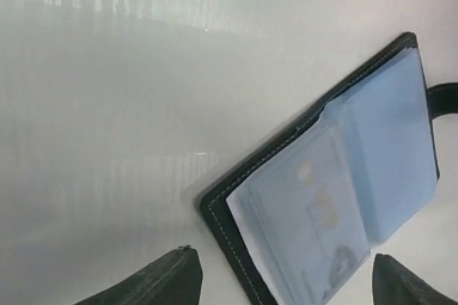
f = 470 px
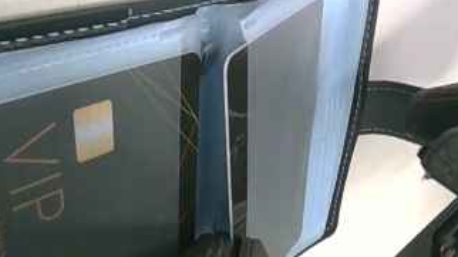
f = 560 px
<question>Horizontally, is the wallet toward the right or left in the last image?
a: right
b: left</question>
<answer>b</answer>
